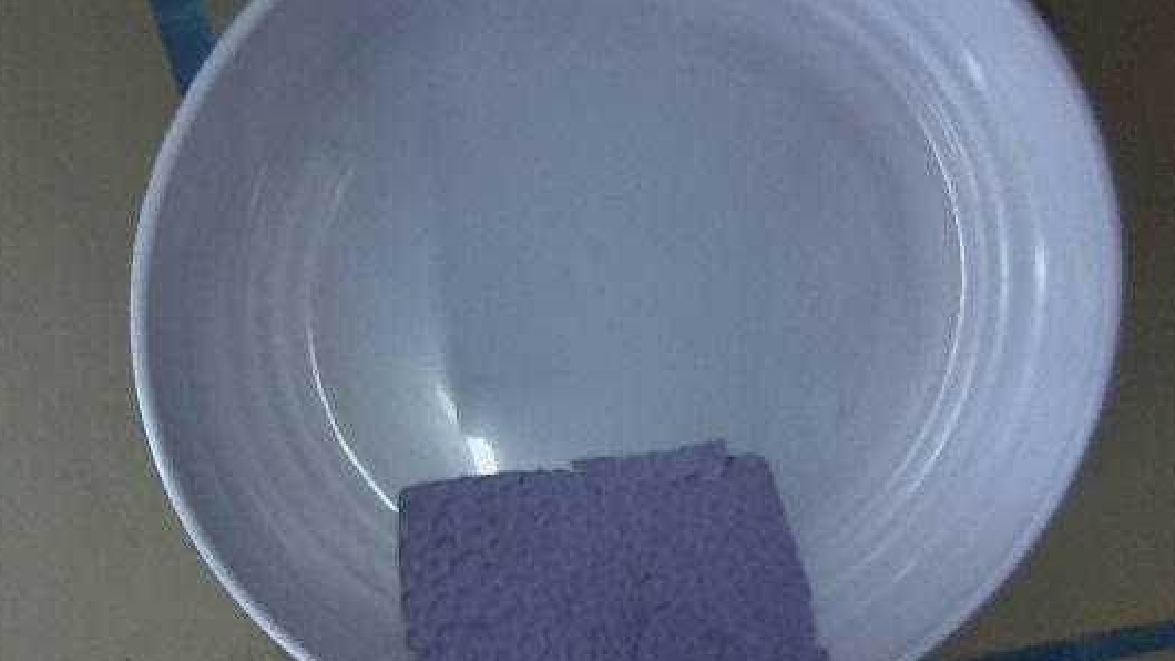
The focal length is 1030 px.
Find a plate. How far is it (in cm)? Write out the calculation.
Position in the image: (632, 176)
Opposite edges: (132, 276), (1121, 252)
Span in pixels = √((1121 − 132)² + (276 − 252)²) = 989 px
Physical span ≈ 19.2 cm
Depth = focal length × physical span / span in pixels = 1030 × 19.2 / 989 = 20.0 cm
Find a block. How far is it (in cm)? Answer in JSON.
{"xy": [610, 646], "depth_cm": 12.6}
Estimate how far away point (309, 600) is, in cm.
23.0
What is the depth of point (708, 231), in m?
0.22
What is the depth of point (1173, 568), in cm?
26.3
